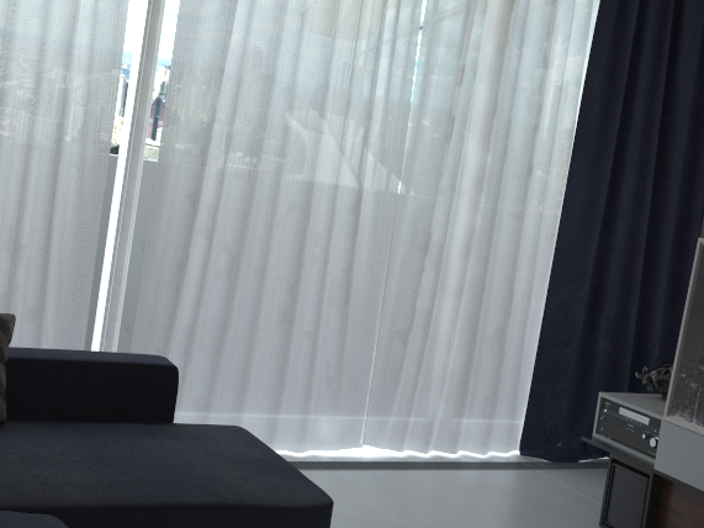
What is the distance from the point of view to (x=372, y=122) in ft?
15.7

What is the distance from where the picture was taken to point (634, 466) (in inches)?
167

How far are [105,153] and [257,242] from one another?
29.0 inches

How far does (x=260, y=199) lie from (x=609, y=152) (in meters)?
1.81

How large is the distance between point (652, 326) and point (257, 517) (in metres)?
3.05

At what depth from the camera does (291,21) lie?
14.9ft

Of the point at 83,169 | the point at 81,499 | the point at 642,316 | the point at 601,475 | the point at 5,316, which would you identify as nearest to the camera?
the point at 81,499

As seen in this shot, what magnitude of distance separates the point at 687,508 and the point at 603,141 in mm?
1936

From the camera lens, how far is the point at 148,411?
12.6 ft

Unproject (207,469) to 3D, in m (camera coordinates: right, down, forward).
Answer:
(-0.43, 0.61, 3.33)

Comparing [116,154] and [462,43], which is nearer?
[116,154]

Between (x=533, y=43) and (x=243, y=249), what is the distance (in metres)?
1.72

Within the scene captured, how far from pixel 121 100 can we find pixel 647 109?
8.59 feet

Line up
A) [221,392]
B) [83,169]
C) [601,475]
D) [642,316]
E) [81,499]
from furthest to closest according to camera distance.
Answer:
[642,316] → [601,475] → [221,392] → [83,169] → [81,499]

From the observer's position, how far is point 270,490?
3.28m

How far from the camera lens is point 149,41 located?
4.37 m

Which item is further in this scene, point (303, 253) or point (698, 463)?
point (303, 253)

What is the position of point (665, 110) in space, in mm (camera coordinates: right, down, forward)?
(1595, -782, 5490)

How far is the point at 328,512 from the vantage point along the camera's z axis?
3.27 m

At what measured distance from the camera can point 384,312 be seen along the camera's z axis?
193 inches

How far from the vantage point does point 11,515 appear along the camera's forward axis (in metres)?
2.78

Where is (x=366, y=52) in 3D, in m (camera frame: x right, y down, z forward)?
(0.06, -0.92, 4.69)

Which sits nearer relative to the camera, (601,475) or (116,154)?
(116,154)
